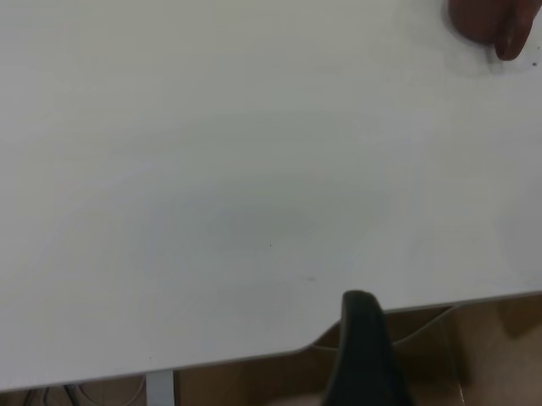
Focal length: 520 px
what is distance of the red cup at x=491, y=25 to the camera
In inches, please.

19.6

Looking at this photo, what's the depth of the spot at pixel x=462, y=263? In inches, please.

17.8

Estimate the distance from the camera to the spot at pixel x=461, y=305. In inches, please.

17.4

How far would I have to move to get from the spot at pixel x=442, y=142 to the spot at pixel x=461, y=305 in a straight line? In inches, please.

6.1

